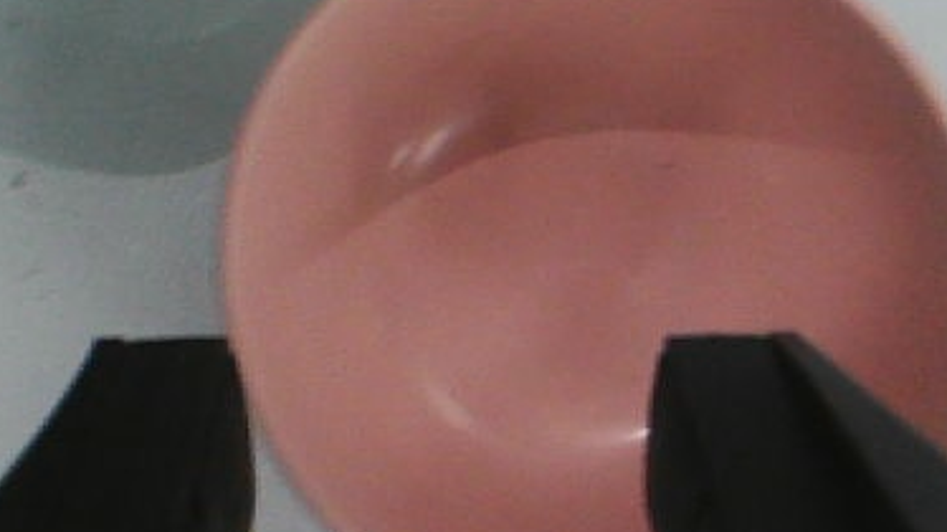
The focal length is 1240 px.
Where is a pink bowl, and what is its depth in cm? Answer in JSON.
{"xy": [583, 130], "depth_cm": 26.1}
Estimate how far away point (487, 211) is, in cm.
26.4
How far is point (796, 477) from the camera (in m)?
0.093
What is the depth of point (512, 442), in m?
0.259
